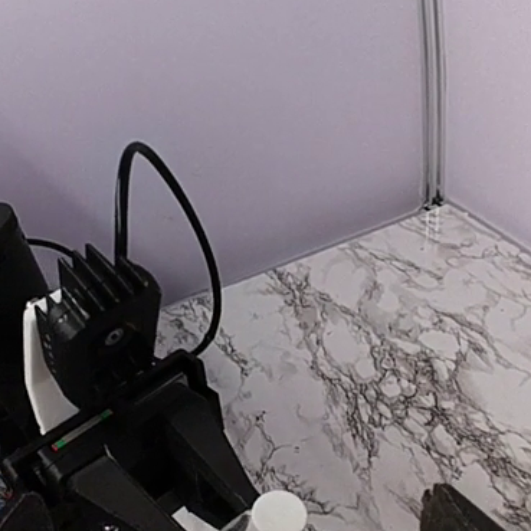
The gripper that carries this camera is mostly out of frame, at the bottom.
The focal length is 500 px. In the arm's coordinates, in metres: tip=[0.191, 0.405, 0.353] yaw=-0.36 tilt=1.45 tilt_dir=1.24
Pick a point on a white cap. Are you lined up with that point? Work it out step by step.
White cap: at (278, 518)
Going straight down, the gripper lands: below the image
Error right in the image ≈ 0.007 m
Error up in the image ≈ 0.018 m
Image right, in the arm's axes = (cos(yaw), sin(yaw)) = (cos(-0.36), sin(-0.36)) = (0.936, -0.352)
Image up, in the arm's axes = (-sin(yaw), cos(yaw)) = (0.352, 0.936)
Move = error right · image right + error up · image up = 0.007 · (0.936, -0.352) + 0.018 · (0.352, 0.936) = (0.013, 0.014) m
Target = tip + move = (0.191, 0.405) + (0.013, 0.014) = (0.204, 0.419) m
Length of the move = √(0.013² + 0.014²) = 0.019 m
Lined up (within 0.02 m)? 0.019 < 0.02, so yes
